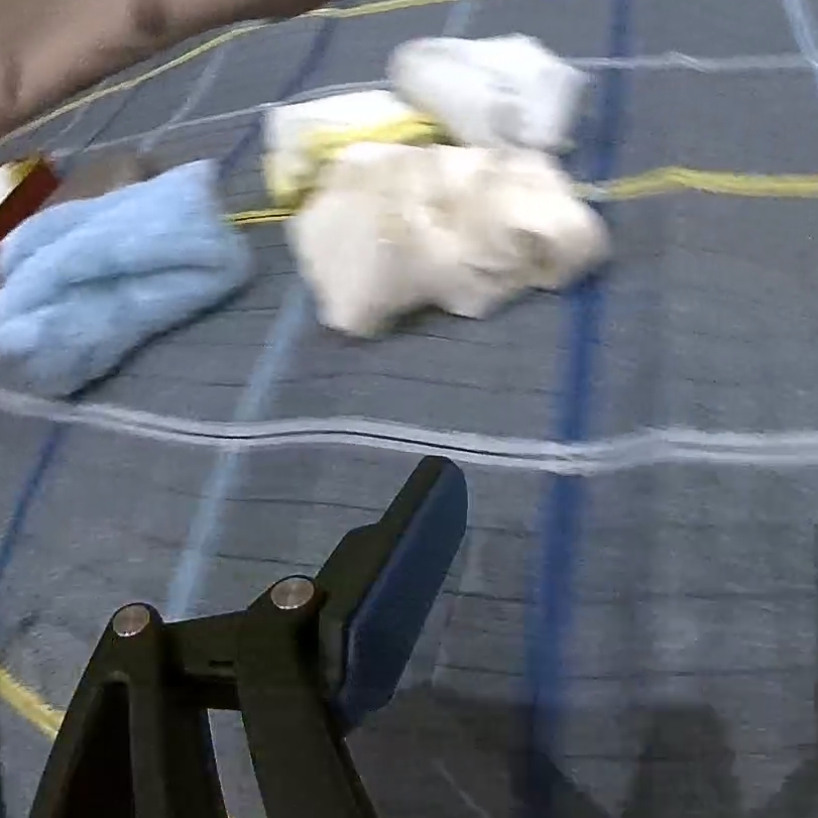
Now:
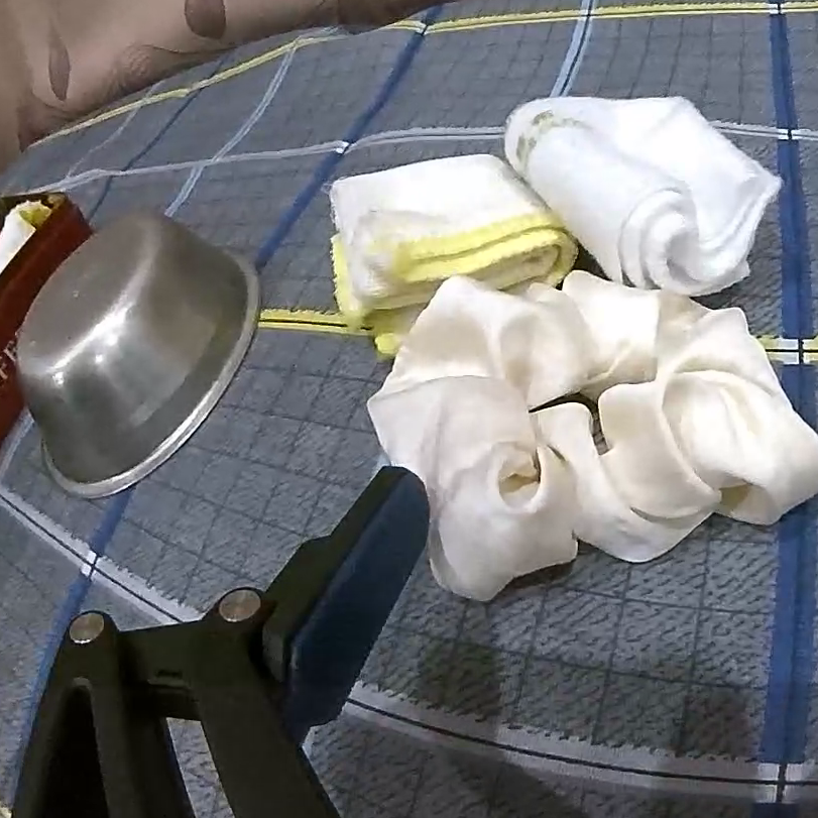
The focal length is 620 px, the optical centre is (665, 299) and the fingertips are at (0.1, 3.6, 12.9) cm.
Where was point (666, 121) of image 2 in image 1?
[504, 44]
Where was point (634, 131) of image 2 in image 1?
[486, 54]
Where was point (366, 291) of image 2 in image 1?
[293, 172]
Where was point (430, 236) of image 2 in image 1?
[338, 130]
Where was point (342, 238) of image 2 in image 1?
[273, 151]
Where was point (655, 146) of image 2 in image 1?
[498, 61]
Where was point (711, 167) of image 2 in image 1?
[539, 71]
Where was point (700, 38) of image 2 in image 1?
[556, 3]
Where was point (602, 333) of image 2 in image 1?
[451, 169]
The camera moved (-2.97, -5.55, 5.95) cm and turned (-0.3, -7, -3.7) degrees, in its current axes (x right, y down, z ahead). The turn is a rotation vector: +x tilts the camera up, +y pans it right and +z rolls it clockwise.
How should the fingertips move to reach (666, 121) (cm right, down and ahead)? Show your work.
Same point in image 1: (504, 44)
Lens distortion: too large to triangulate
Depth by eye ≈ 17.7 cm
Right of the camera = (x - centre x) * depth / focal length = (666 - 665) * 17.7 / 620 = 0.0 cm
Down from the camera = (y - centre y) * depth / focal length = (121 - 299) * 17.7 / 620 = -5.1 cm
From the fingertips = (right, down, depth) - fingertips = (0.0, -5.1, 17.7) - (0.1, 3.6, 12.9) = (-0.1, -8.7, 4.8) cm
Would the fingertips close on that exact spot? no
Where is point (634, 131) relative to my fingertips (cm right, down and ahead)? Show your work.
Same point in image 1: (486, 54)
Lens distortion: too large to triangulate
Depth by eye ≈ 17.4 cm
Right of the camera = (x - centre x) * depth / focal length = (634 - 665) * 17.4 / 620 = -0.9 cm
Down from the camera = (y - centre y) * depth / focal length = (131 - 299) * 17.4 / 620 = -4.7 cm
From the fingertips = (right, down, depth) - fingertips = (-0.9, -4.7, 17.4) - (0.1, 3.6, 12.9) = (-1.0, -8.3, 4.5) cm
Would the fingertips close on that exact spot? no
